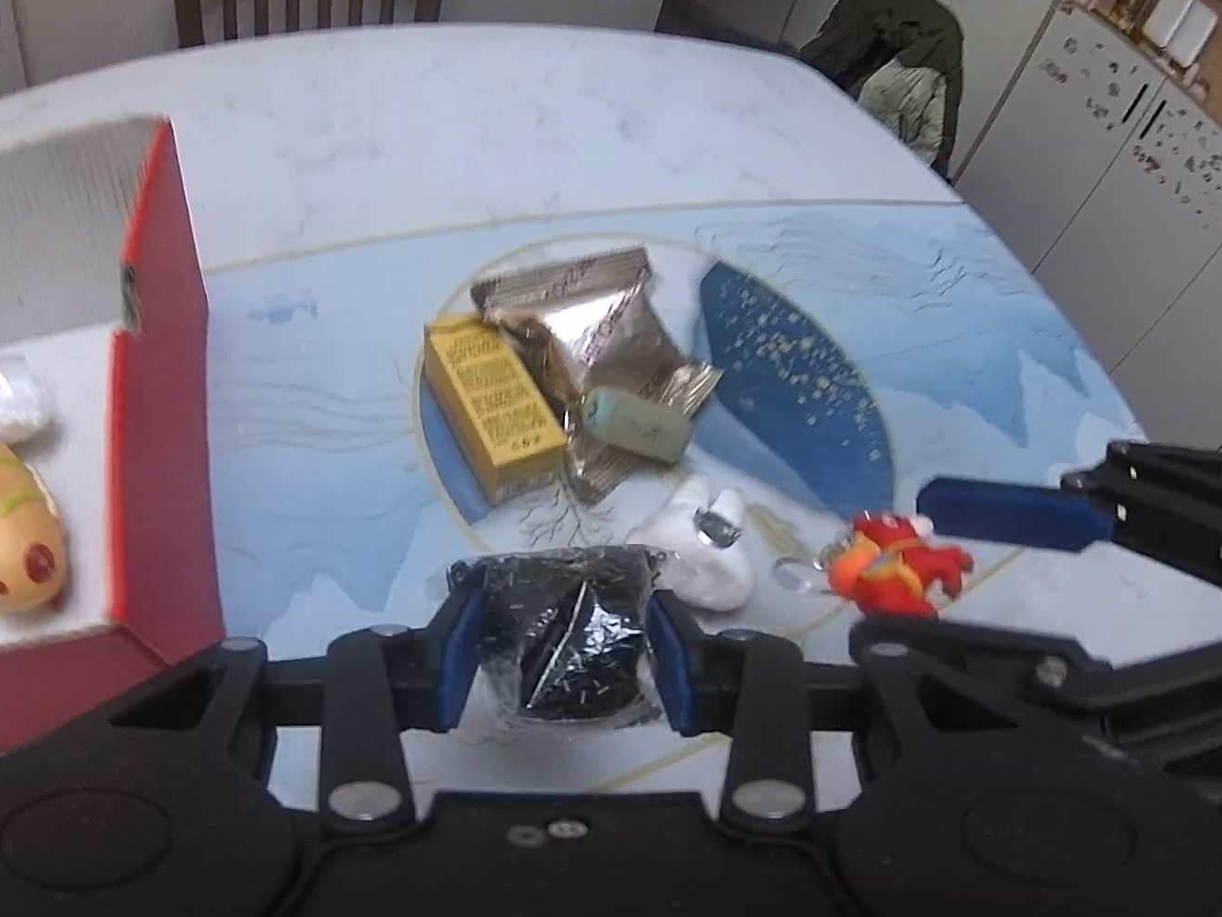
If the jacket at (893, 46) were moved to the other side of the black speckled packet at (571, 644), which way would it travel in the picture, left or right?
=> left
After a horizontal flip of the image, would the black speckled packet at (571, 644) sit on the right side of the jacket at (893, 46)?
=> yes
To spot the red-sided box at (162, 405) near the end of an edge-to-edge sweep of the photo, should the sweep begin at the right or left edge?
=> right
